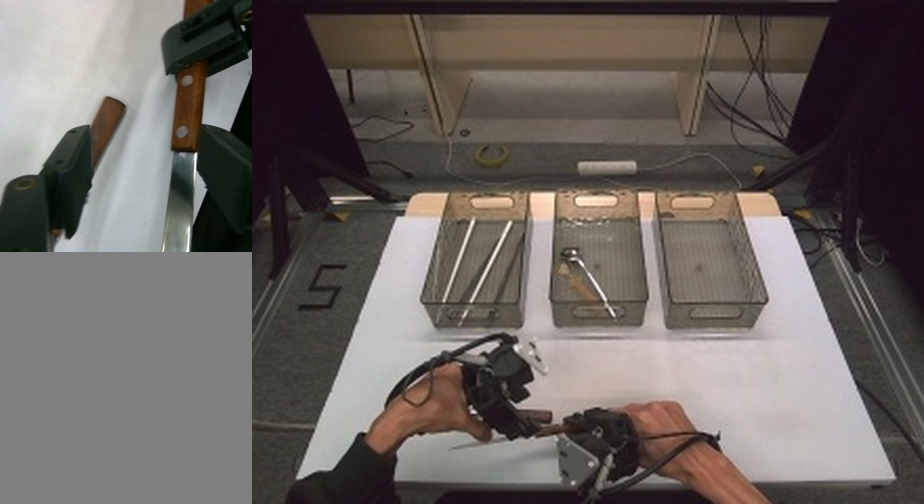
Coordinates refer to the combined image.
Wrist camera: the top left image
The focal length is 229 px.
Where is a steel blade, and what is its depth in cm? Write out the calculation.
Position in the image: (182, 198)
Edge pixels: (168, 201), (193, 203)
Size in pixels = sqrt((193 - 168)**2 + (203 - 201)**2) = 25 px
Real size ~ 1.0 cm
Distance from the camera = focal length * real size / size in pixels = 229 * 1.0 / 25 = 9.2 cm
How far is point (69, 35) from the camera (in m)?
0.163
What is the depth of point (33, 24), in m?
0.160
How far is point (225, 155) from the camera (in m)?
0.081
